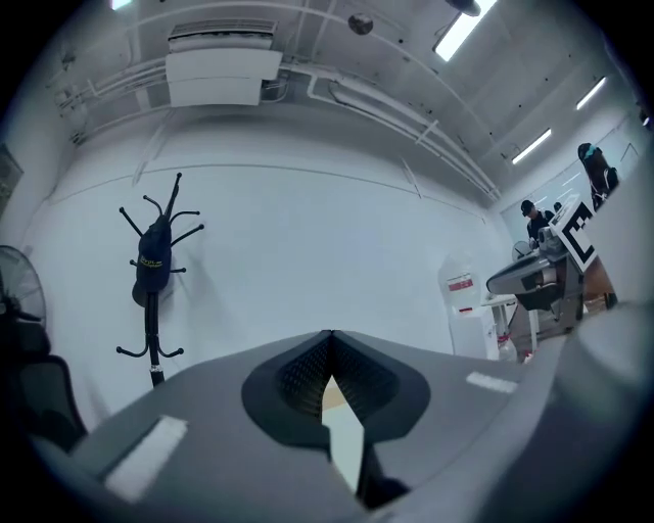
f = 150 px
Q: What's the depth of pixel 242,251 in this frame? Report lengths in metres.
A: 0.70 metres
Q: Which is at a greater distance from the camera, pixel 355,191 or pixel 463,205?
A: pixel 463,205
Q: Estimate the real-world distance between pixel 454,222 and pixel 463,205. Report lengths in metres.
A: 0.91 metres
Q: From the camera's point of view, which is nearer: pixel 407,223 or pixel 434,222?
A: pixel 407,223
